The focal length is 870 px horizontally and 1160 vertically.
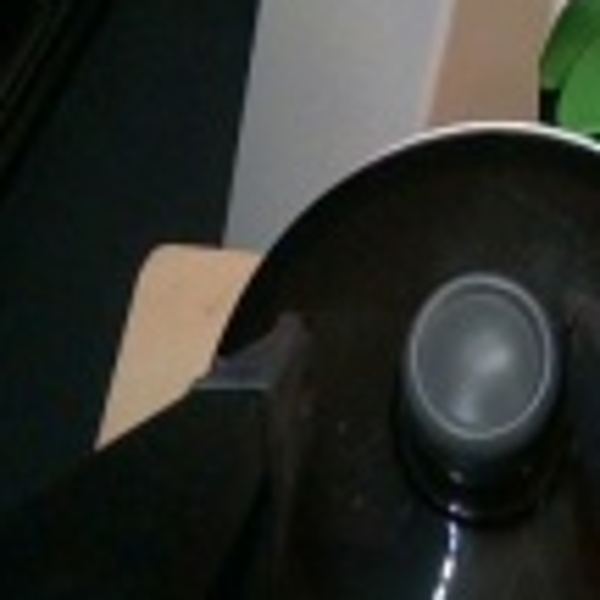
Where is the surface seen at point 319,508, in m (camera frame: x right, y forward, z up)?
(0.004, 0.152, -0.027)

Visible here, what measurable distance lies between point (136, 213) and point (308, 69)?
0.408ft

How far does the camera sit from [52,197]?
15.38 inches

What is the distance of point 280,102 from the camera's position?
11.70 inches

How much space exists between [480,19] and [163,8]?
209mm

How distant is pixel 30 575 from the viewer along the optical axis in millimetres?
78

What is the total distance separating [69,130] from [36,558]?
1.114 ft

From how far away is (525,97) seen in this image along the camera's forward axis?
298 millimetres

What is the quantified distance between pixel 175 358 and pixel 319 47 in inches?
3.68

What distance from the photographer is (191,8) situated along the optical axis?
0.414 metres

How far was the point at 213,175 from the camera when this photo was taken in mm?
379

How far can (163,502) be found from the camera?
0.089 metres

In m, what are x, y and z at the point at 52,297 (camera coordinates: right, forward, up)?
(-0.103, 0.373, 0.001)

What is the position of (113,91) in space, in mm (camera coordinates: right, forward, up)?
(-86, 406, 73)

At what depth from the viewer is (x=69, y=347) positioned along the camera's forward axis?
1.192ft

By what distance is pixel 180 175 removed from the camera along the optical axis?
382 mm

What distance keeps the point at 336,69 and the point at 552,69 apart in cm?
12.9
